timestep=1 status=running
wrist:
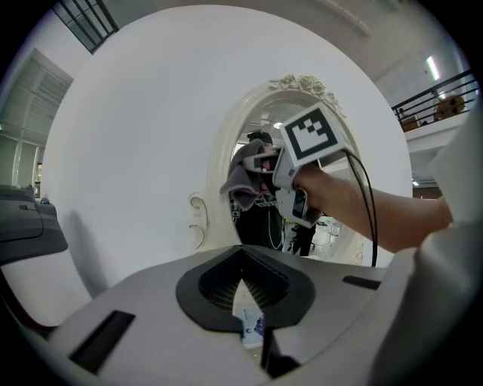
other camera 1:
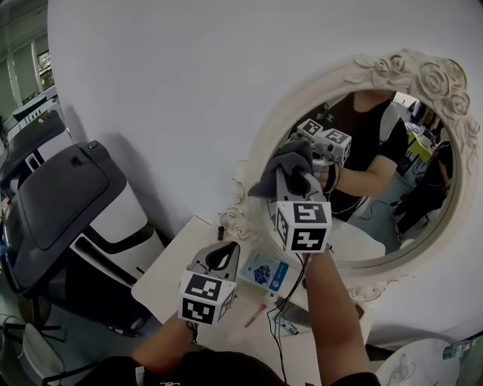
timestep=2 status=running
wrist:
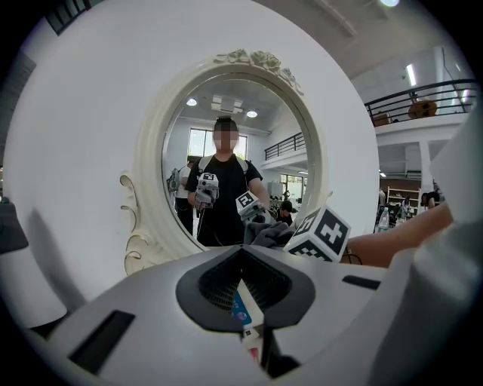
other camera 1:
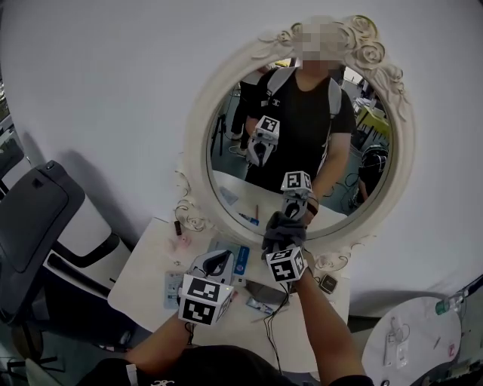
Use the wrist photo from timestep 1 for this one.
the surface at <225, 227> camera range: 236 mm
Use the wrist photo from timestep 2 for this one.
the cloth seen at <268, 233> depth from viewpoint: 277 mm
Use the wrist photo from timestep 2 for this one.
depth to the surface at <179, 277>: 53 mm
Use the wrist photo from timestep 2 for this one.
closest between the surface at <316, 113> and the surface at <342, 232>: the surface at <342, 232>
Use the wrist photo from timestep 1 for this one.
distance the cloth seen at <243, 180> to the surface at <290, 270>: 182 mm
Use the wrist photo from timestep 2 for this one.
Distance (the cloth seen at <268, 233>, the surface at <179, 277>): 254 mm
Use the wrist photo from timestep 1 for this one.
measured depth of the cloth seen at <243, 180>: 224 mm
